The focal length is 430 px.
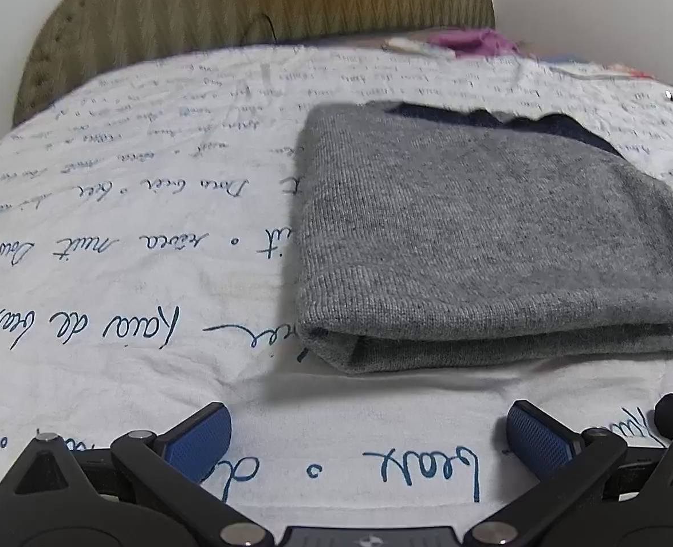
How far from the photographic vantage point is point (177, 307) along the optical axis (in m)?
0.181

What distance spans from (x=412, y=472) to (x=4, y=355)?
18.7 centimetres

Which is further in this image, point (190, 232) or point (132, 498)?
point (190, 232)

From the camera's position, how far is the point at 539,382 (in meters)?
0.147

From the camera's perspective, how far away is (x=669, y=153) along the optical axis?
368 mm

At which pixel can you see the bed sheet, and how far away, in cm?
[89, 246], 22.2 cm

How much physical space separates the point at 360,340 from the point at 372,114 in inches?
7.93

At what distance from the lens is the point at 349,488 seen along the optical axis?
0.396ft

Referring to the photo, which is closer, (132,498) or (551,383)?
(132,498)

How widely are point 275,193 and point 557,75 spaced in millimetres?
649

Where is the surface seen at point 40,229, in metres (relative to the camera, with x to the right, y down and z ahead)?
(-0.200, -0.034, 0.238)

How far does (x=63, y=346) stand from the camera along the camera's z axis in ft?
0.526

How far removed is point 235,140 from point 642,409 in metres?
0.339

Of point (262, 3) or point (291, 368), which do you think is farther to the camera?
point (262, 3)

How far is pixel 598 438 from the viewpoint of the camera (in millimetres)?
84

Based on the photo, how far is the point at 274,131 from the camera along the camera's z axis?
1.182ft

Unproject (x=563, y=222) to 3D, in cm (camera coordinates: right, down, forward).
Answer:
(10.7, -2.6, 18.4)

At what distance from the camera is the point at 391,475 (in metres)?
0.123
